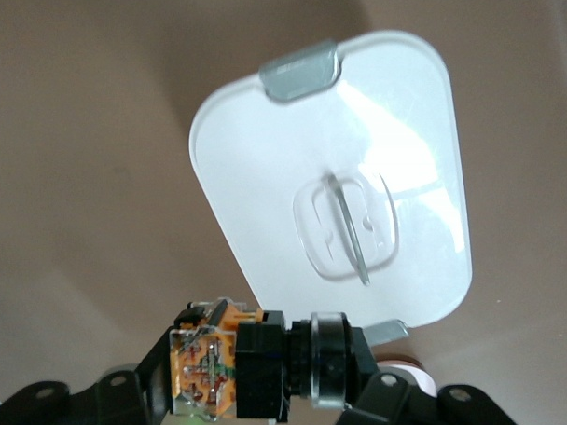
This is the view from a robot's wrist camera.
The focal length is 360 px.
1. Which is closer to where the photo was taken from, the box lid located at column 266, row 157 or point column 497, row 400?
Looks like the box lid located at column 266, row 157.
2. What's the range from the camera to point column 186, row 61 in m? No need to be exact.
Roughly 0.43 meters from the viewpoint.
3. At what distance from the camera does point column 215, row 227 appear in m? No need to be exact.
Roughly 0.53 meters.
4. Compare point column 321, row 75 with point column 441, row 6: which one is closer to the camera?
That would be point column 321, row 75.
